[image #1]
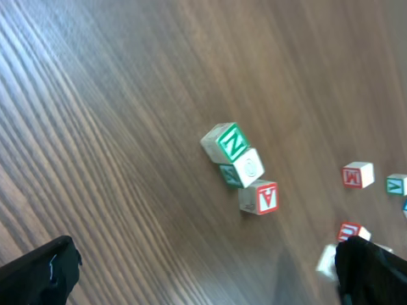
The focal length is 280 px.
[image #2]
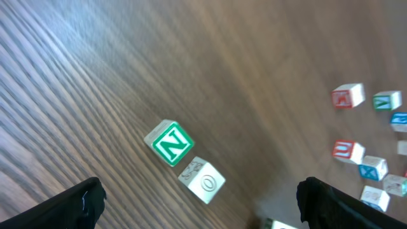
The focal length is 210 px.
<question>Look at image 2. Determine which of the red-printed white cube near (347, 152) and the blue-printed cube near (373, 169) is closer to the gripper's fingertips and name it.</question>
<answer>red-printed white cube</answer>
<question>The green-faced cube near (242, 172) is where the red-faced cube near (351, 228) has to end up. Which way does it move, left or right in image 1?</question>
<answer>left</answer>
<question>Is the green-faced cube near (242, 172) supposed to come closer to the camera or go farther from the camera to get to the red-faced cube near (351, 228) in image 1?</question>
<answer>farther</answer>
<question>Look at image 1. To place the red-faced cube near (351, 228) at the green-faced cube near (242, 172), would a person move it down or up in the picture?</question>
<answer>up</answer>
